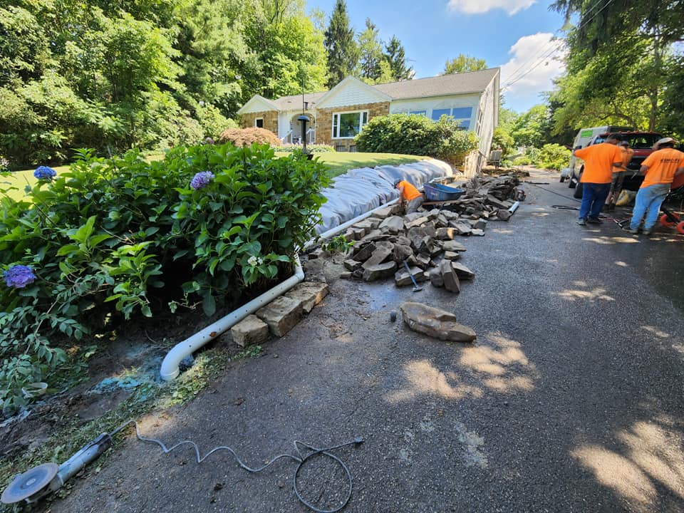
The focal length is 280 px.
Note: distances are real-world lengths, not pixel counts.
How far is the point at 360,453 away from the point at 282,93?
108 ft

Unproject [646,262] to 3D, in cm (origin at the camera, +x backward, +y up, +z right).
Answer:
(-450, -10, 481)

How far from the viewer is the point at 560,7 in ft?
28.6

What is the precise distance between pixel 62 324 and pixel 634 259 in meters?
7.19

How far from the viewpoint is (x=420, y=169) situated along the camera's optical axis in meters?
10.7

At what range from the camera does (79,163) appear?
2.54 meters

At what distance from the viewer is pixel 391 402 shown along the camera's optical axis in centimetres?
202

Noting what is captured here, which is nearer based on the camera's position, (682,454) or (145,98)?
(682,454)

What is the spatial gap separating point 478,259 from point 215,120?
22668 millimetres

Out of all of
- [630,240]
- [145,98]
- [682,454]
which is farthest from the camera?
[145,98]

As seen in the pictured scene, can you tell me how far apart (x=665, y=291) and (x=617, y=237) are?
2651 millimetres

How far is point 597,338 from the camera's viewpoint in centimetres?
272

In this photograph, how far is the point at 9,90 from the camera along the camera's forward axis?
12141 mm

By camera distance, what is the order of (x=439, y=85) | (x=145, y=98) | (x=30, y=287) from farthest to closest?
(x=439, y=85), (x=145, y=98), (x=30, y=287)

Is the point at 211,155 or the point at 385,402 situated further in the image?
the point at 211,155

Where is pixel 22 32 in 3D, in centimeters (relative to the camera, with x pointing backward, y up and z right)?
(-1277, 1005, -1433)

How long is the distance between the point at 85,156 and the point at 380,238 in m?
3.64

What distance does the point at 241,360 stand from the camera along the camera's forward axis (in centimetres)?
243

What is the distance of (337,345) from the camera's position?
8.64ft

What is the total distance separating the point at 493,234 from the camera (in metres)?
5.98

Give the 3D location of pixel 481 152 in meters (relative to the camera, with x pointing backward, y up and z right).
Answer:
(-19.47, 7.09, 9.52)

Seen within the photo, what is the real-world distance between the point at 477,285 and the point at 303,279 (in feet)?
7.51

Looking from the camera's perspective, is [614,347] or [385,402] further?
[614,347]
